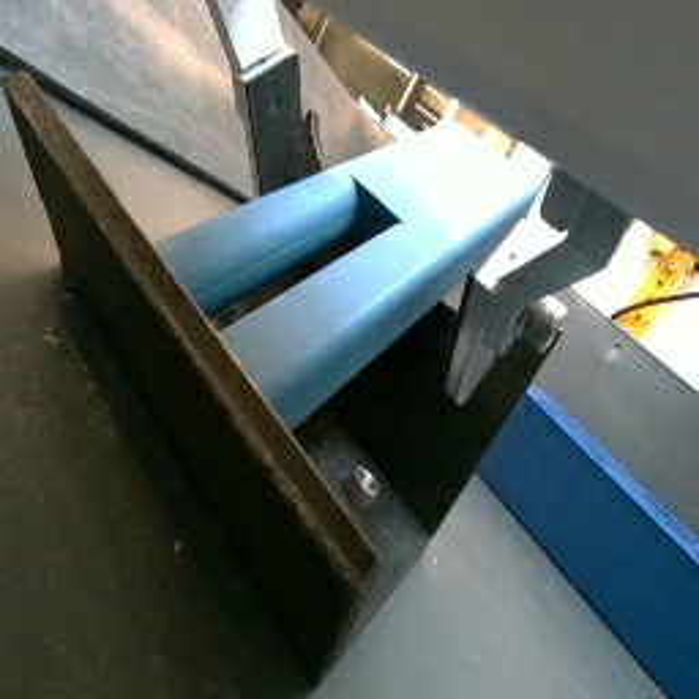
[INFO] point (31, 285) or point (121, 522) in front: Point (121, 522).
[INFO] more remote of point (80, 599) and point (490, 659): Point (490, 659).
[INFO] camera depth of point (350, 656): 0.099 m.
[INFO] point (555, 465) depth (from camera): 0.251 m.
[INFO] depth to point (17, 165): 0.160 m.
